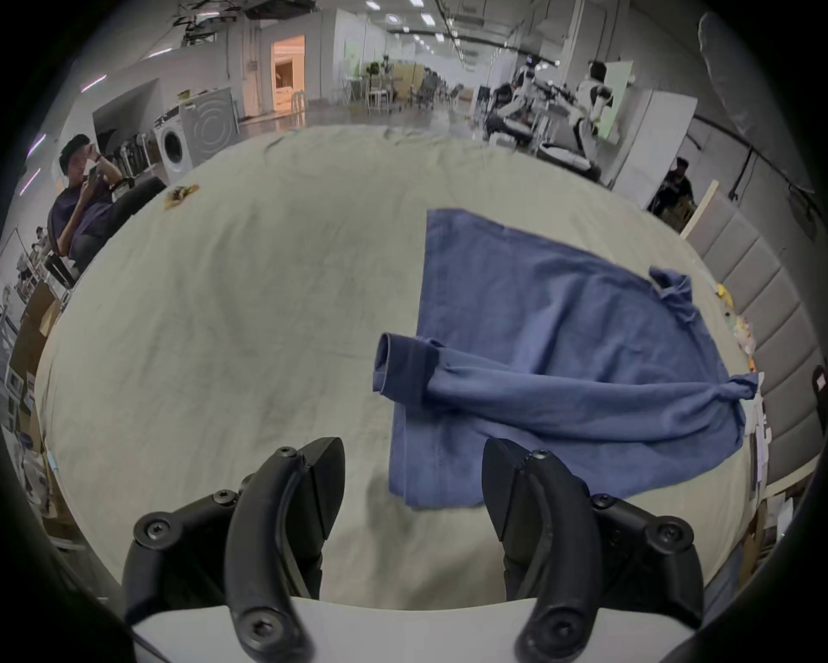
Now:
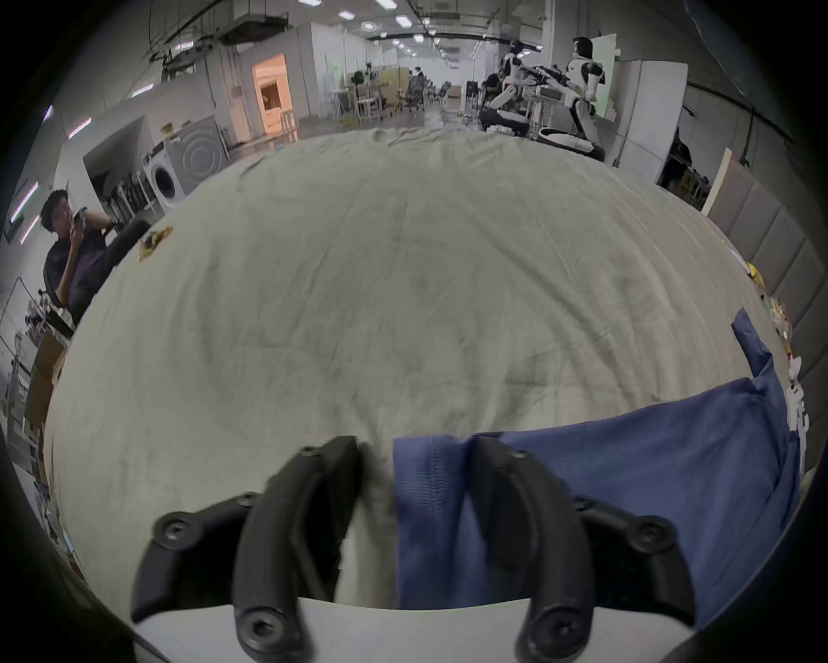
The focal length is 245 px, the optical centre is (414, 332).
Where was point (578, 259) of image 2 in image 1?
[524, 242]
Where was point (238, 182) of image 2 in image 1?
[262, 156]
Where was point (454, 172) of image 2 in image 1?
[446, 174]
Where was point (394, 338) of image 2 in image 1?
[391, 267]
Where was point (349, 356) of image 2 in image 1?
[362, 274]
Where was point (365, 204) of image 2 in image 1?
[375, 189]
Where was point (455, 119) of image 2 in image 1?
[462, 122]
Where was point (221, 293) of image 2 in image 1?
[264, 234]
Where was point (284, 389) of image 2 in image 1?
[317, 288]
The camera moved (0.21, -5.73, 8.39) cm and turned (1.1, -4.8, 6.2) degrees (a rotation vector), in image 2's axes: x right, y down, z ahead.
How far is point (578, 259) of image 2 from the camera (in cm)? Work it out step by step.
In image 1: (524, 242)
Lens distortion: too large to triangulate
Estimated depth ~ 18.3 cm
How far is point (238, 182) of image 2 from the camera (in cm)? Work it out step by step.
In image 1: (262, 156)
Lens distortion: too large to triangulate
Estimated depth ~ 36.9 cm
